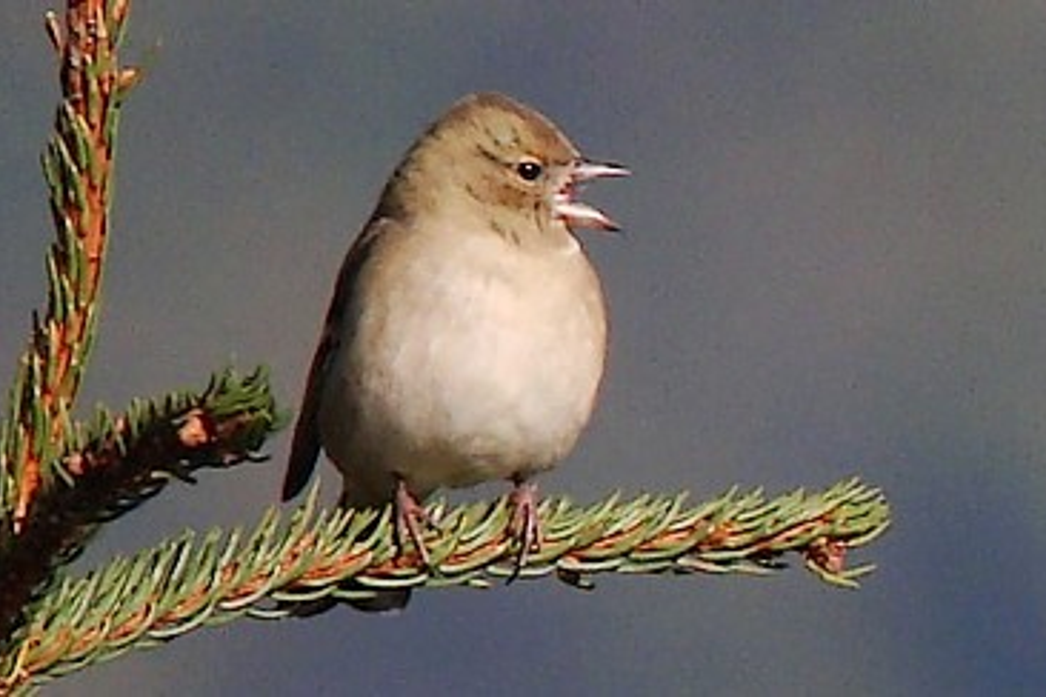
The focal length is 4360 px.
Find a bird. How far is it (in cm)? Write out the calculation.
Pixel: (461, 327)
Edges: (370, 607), (530, 109)
Size in pixels = sqrt((530 - 370)^2 + (607 - 109)^2) = 523 px
Real size: about 11.8 cm
Distance from the camera = focal length * real size / size in pixels = 4360 * 11.8 / 523 = 98.4 cm
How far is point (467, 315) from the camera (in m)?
0.98
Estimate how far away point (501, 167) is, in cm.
104.1
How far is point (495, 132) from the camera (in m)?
1.04
